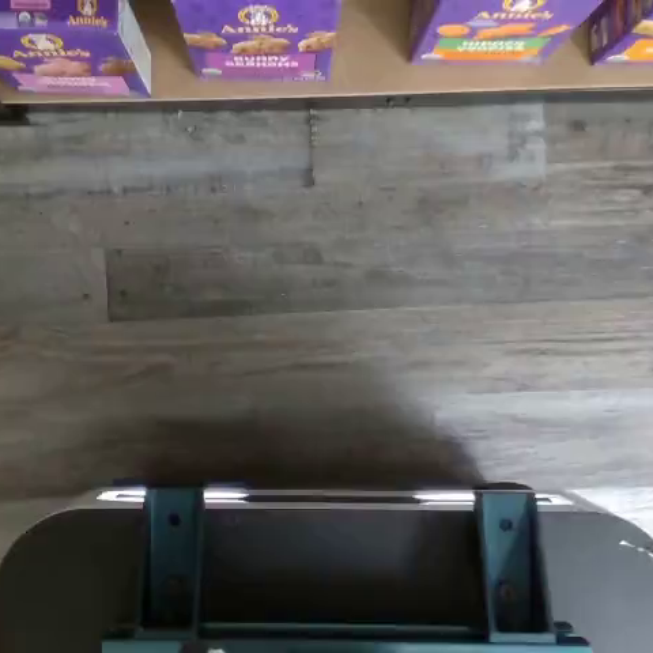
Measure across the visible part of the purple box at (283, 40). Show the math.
Physical size ~ 13.6 cm
Endpoints: (187, 40), (335, 40)
Size in the image = 335 - 187 = 148 px
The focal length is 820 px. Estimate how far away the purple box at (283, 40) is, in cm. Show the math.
Distance from the camera = focal length * physical size / size in the image = 820 * 13.6 / 148 = 75.4 cm
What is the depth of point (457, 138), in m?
0.937
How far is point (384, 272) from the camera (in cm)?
93.3
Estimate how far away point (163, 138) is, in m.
0.940
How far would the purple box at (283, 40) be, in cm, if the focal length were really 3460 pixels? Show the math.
Distance from the camera = focal length * physical size / size in the image = 3460 * 13.6 / 148 = 317.9 cm
